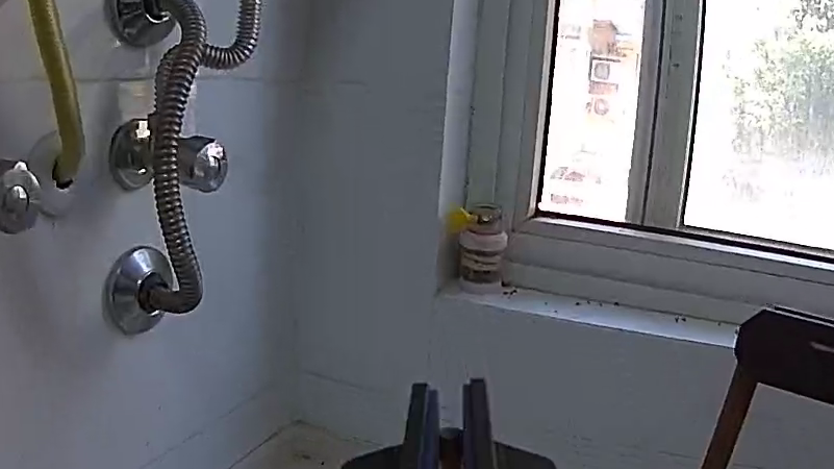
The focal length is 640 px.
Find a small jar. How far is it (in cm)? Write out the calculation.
Position in the image: (480, 241)
Opposite edges: (483, 205), (483, 292)
Span in the image = 292 - 205 = 87 px
Physical span ~ 8.2 cm
Distance from the camera = focal length * physical span / span in the image = 640 * 8.2 / 87 = 60.3 cm
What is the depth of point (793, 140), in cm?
56.7
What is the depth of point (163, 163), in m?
0.337
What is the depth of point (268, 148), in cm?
55.5
